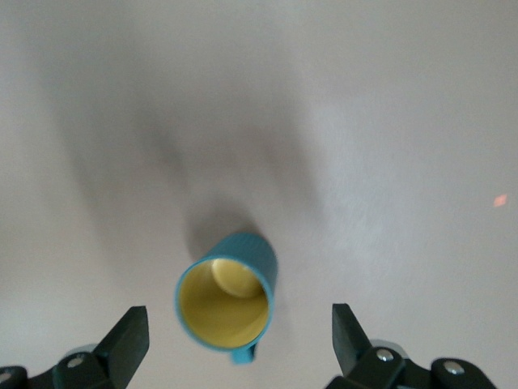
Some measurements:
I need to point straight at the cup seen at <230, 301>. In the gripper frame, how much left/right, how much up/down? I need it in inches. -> 0.8 in left, 2.6 in down
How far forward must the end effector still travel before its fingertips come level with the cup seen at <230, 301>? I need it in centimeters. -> about 15.0 cm
